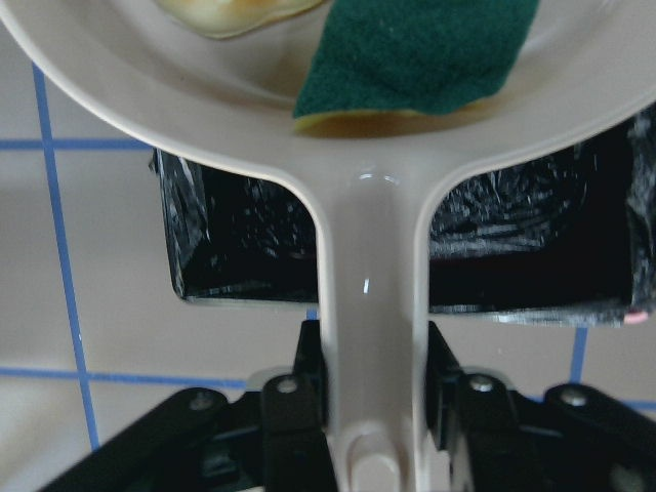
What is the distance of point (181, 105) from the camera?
0.496ft

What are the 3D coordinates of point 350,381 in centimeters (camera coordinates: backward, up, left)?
(-13.6, -3.9, -0.4)

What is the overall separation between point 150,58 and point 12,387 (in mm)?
486

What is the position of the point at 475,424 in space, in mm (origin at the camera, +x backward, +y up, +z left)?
(-95, -36, -27)

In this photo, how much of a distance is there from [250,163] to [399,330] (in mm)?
62

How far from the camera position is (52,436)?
1.682ft

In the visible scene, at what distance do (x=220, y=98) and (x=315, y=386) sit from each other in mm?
107

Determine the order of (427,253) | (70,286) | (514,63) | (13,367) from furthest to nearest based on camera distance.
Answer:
(13,367) > (70,286) > (514,63) > (427,253)

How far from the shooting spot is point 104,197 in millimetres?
437

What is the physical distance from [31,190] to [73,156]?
56 mm

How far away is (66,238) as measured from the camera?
452 millimetres

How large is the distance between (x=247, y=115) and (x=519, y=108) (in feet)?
0.290

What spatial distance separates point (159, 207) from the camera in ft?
1.419

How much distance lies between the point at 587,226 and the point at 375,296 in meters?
0.210

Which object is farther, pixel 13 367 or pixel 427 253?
pixel 13 367

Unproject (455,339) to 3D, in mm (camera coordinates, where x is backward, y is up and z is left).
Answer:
(-441, -88, -110)

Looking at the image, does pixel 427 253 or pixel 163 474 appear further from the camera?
pixel 427 253

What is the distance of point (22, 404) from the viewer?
0.507 m

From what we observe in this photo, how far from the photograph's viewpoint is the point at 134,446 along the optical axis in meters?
0.089

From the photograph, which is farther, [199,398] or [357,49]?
[357,49]

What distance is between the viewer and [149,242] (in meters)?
0.442

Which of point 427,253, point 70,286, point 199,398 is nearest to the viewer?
point 199,398

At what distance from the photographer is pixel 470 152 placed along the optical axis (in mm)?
132
